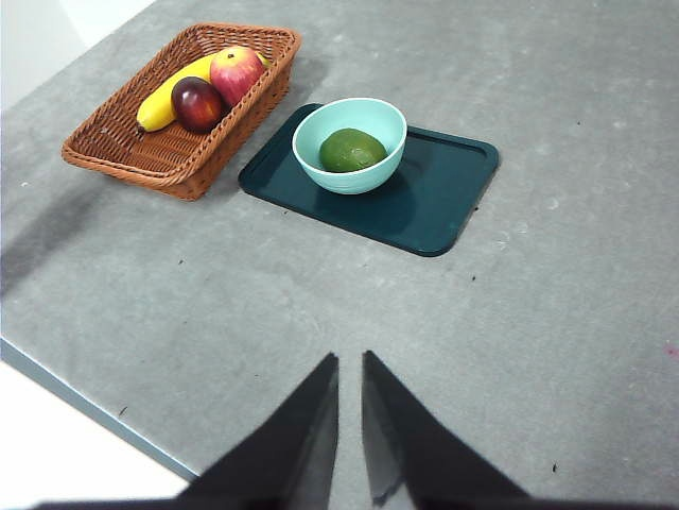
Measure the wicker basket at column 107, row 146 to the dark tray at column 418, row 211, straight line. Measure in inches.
15.6 in
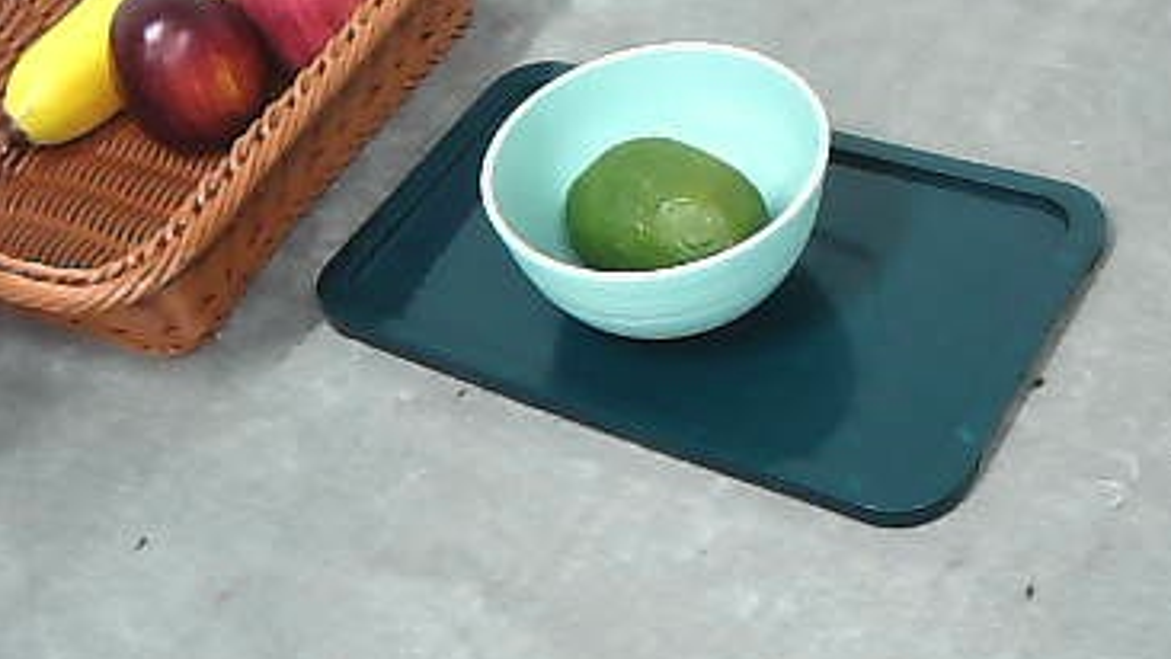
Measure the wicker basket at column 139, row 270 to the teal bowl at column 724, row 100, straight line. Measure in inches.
8.3 in
